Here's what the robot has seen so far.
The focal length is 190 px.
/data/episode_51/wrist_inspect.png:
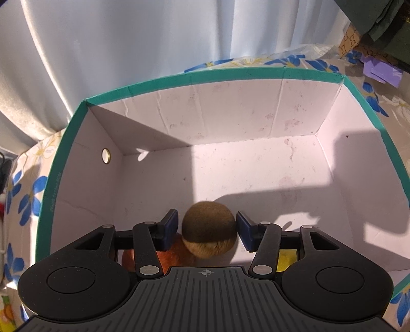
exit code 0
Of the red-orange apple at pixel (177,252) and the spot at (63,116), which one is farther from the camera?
The spot at (63,116)

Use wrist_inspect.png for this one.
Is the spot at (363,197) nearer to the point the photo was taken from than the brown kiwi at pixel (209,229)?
No

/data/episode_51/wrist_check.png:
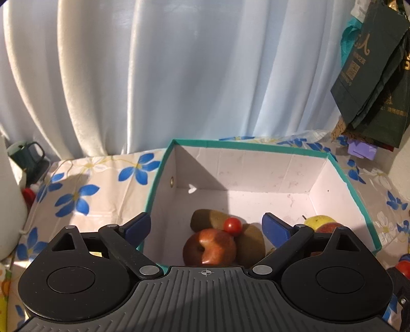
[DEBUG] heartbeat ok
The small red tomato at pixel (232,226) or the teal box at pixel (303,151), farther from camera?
The teal box

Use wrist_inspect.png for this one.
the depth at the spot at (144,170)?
Approx. 23.8 centimeters

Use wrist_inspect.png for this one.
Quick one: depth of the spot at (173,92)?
Approx. 17.1 centimeters

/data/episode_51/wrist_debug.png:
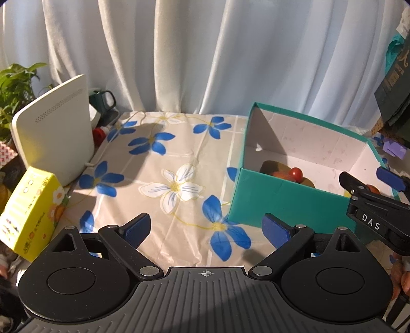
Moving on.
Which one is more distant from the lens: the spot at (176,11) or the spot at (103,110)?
The spot at (103,110)

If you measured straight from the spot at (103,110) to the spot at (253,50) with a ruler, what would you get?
Approx. 42.7 centimeters

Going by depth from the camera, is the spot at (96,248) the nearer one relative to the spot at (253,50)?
Yes

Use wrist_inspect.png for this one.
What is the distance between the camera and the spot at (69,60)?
Approx. 20.7 centimeters

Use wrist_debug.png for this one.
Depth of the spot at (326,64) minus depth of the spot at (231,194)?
Approx. 8.9 centimeters

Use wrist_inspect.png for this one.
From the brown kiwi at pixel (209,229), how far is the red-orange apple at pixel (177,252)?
Approx. 3.3 centimeters

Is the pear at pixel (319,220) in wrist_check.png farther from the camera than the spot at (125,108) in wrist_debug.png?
No

